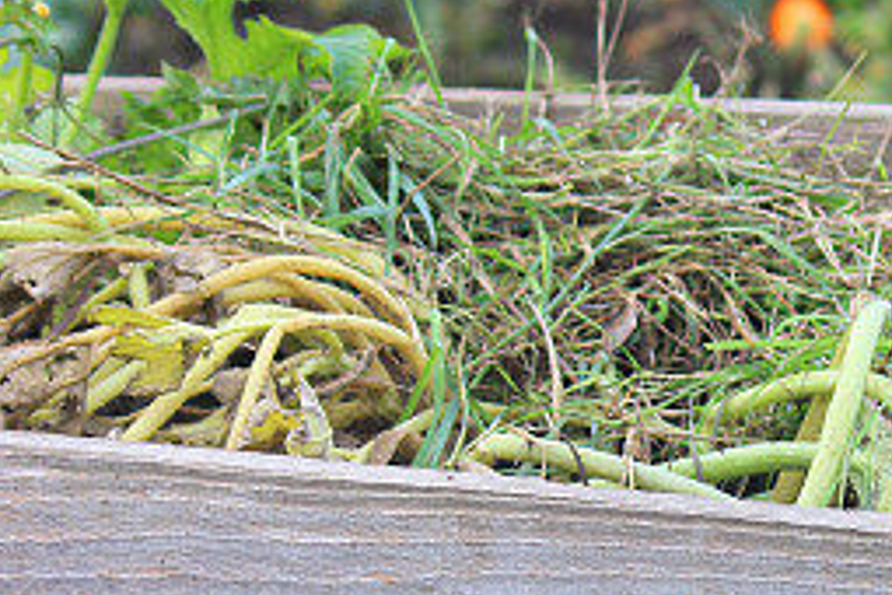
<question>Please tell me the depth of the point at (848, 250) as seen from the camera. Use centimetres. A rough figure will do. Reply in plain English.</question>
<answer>The point at (848, 250) sits 188 centimetres from the camera.</answer>
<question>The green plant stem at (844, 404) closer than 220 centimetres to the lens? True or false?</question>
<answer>true</answer>
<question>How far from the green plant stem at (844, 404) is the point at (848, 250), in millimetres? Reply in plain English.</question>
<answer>The green plant stem at (844, 404) lies at a distance from the point at (848, 250) of about 228 millimetres.</answer>
